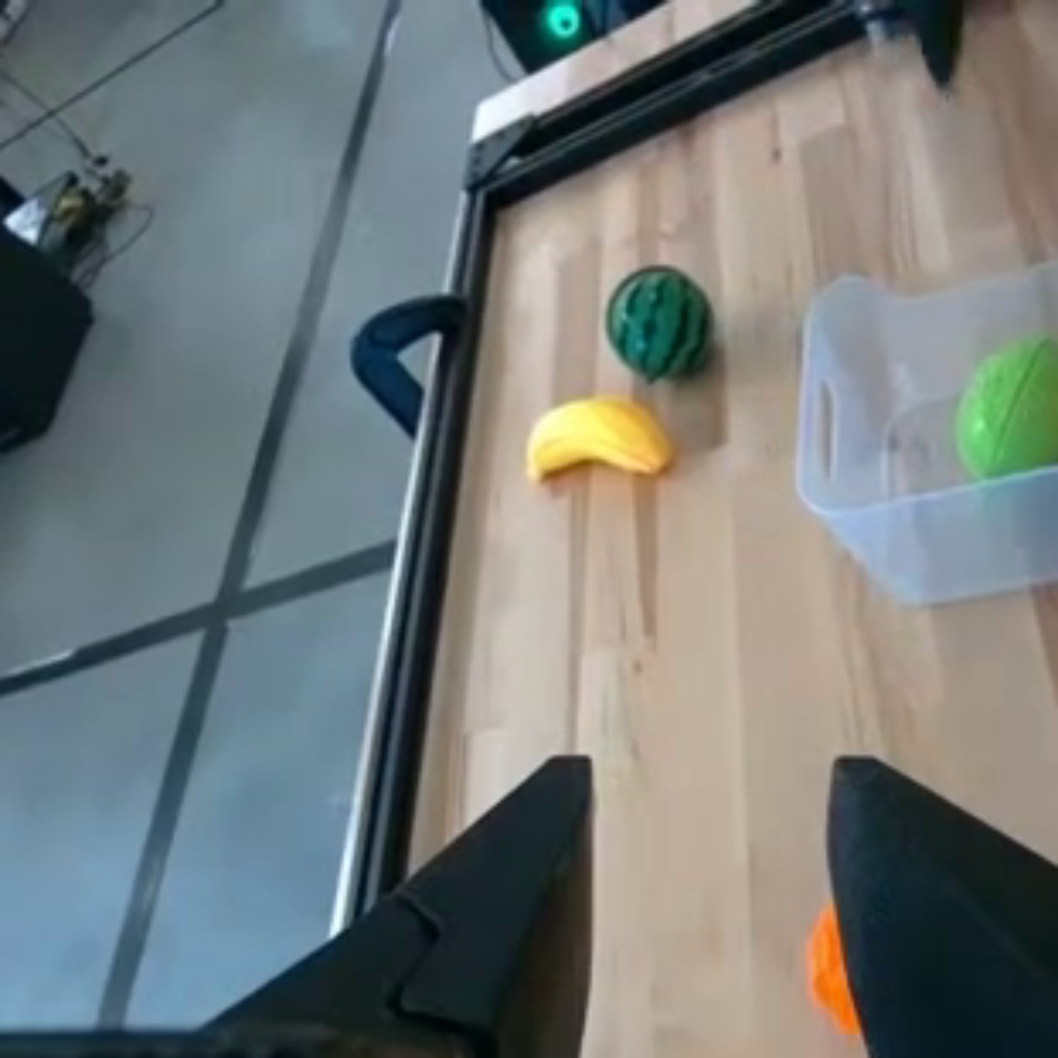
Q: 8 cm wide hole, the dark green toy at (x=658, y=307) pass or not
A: Yes
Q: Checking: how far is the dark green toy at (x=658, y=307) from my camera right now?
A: 61.0 cm
